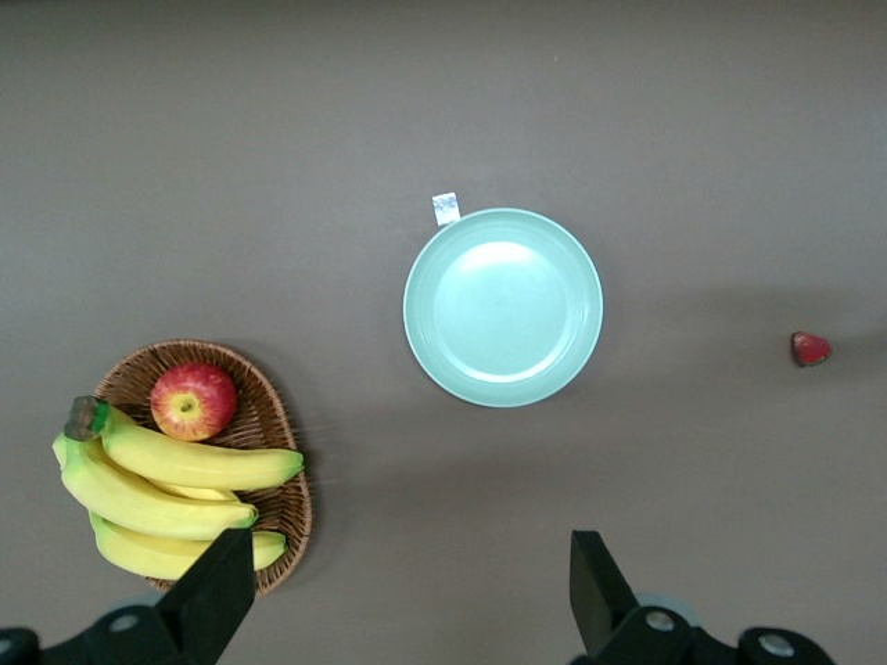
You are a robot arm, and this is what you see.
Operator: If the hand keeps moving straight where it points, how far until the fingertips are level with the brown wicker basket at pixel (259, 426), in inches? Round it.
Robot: About 15 in.
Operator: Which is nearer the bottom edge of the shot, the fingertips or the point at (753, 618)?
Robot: The point at (753, 618).
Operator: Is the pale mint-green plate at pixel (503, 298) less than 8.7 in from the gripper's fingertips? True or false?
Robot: False.
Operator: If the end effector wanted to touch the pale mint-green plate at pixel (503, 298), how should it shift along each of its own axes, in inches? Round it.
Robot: Right: 3 in; up: 3 in; forward: 15 in.
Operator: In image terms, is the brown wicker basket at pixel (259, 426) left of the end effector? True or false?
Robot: True.
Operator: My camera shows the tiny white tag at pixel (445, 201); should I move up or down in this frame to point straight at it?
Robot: Up.
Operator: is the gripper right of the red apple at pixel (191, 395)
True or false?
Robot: True.
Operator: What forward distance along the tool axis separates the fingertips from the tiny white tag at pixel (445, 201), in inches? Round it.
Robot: About 16 in.
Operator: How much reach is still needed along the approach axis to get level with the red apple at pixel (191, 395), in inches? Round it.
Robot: About 13 in.
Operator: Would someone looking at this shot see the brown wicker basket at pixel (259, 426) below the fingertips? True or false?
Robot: False.
